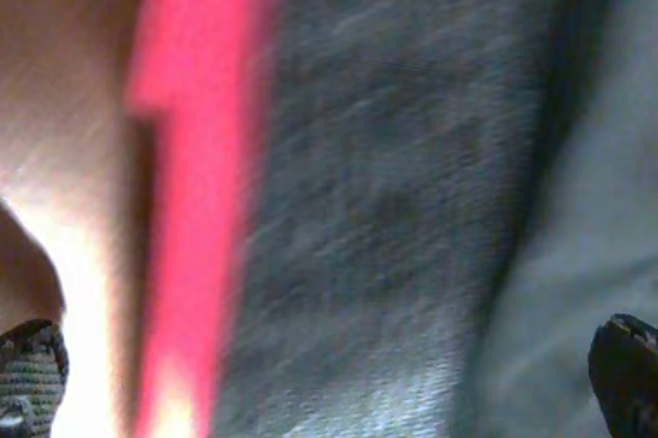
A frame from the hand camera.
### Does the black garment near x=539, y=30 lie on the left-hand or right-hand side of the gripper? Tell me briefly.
Easy: right.

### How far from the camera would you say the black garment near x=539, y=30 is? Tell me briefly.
Around 14.9cm.

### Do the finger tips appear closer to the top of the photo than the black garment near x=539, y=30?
No.

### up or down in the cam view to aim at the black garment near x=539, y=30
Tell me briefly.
Up, as the camera sees it.

